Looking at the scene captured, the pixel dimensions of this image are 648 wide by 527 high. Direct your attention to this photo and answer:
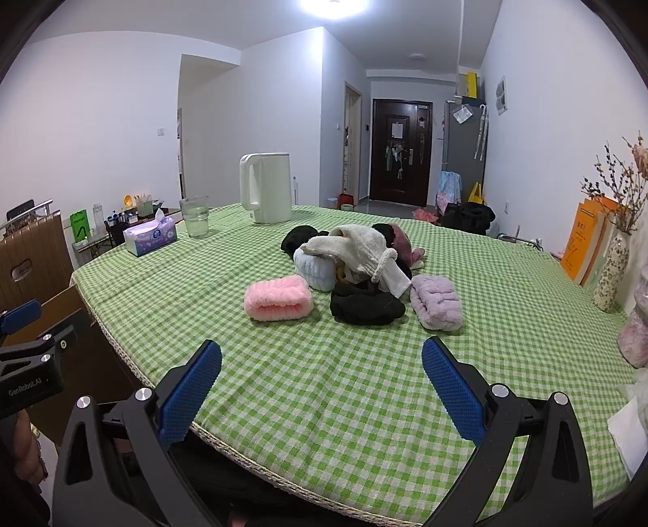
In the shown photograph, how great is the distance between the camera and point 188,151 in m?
3.514

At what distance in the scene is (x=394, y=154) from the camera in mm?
4430

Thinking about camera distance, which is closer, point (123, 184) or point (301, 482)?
point (301, 482)

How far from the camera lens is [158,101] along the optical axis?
188.1cm

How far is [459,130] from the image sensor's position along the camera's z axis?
2.389m

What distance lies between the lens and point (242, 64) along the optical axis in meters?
2.600

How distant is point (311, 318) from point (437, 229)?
1.901ft

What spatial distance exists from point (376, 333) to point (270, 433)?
0.589 ft

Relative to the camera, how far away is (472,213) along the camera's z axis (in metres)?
1.651

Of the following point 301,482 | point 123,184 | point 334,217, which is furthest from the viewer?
point 123,184

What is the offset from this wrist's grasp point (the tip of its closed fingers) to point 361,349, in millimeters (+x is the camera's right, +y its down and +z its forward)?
(43, 58, 151)

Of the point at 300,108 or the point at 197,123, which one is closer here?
the point at 300,108

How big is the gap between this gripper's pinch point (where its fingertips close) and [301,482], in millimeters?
129

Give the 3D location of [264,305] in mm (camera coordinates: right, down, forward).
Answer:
(-74, 47, 308)

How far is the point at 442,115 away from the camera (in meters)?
3.708

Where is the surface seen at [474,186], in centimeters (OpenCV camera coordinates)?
(188.5, -102.6, 258.4)

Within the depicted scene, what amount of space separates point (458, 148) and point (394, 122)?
216.2 cm

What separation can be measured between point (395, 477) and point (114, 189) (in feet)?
9.492

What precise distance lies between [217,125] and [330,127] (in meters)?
1.769

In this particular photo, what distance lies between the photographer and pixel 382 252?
361 mm

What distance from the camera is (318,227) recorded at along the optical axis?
2.309ft

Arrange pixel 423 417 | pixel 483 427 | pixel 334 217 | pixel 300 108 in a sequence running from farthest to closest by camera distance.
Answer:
pixel 300 108
pixel 334 217
pixel 423 417
pixel 483 427

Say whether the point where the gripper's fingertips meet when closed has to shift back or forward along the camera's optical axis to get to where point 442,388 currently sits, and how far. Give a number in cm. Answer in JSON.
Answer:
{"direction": "back", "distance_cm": 4.2}

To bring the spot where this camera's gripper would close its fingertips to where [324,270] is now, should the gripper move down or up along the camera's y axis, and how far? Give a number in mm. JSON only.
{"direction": "up", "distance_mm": 33}

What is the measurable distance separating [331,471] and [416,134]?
201.91 inches

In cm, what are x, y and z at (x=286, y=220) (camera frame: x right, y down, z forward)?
(-11.2, -15.1, 76.3)

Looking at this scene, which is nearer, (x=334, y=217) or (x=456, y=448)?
(x=456, y=448)
